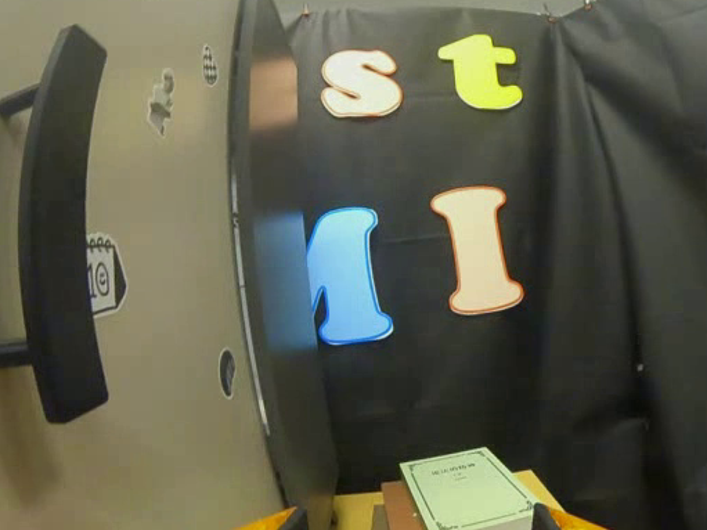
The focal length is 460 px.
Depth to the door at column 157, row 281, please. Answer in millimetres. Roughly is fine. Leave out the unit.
256
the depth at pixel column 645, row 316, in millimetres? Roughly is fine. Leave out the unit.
698
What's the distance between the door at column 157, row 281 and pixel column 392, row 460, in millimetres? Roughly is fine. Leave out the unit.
746
